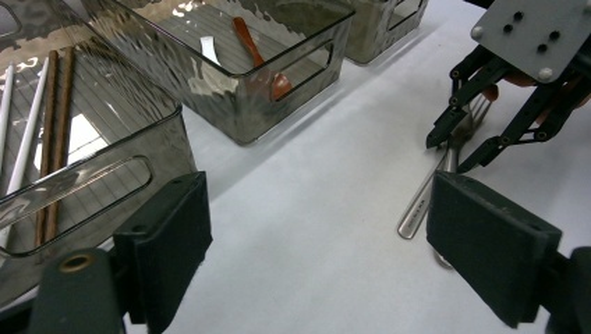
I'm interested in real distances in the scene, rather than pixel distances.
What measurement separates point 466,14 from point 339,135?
13.76 inches

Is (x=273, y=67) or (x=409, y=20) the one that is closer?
(x=273, y=67)

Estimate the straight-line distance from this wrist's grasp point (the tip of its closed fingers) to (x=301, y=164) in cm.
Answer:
15.1

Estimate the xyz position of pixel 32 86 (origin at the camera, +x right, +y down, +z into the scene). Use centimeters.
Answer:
(-26.0, -8.0, 29.8)

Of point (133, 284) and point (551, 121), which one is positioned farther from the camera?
point (551, 121)

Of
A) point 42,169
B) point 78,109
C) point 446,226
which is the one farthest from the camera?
point 78,109

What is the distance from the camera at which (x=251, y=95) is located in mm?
230

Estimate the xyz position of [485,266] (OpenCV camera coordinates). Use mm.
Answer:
(49, 25, 76)

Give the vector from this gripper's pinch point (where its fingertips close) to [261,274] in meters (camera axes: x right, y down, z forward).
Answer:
(-0.033, 0.067, 0.091)

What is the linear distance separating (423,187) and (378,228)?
60 millimetres

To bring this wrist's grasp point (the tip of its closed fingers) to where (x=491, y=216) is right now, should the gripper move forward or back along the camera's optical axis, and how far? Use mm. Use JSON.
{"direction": "back", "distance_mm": 39}

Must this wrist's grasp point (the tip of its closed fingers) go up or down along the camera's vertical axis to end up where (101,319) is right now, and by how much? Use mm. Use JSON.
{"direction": "down", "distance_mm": 17}

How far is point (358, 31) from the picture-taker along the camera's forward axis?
13.02 inches

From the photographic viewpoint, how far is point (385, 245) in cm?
22.3

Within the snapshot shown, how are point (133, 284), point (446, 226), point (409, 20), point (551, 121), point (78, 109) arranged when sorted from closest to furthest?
1. point (133, 284)
2. point (446, 226)
3. point (551, 121)
4. point (78, 109)
5. point (409, 20)

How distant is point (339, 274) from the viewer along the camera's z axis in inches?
8.17

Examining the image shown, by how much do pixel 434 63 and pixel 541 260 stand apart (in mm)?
366

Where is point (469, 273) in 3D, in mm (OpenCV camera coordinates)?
(48, 29, 82)

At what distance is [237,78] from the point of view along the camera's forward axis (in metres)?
0.211

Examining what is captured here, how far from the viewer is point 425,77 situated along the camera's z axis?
35.6cm

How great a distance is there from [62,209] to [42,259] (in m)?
0.055

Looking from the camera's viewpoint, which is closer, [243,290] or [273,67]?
[243,290]

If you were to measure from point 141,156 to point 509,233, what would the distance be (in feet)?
0.608

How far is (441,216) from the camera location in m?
0.091

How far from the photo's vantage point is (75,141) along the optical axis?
0.260 meters

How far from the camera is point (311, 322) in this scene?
7.41 inches

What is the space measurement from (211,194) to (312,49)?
14.9 centimetres
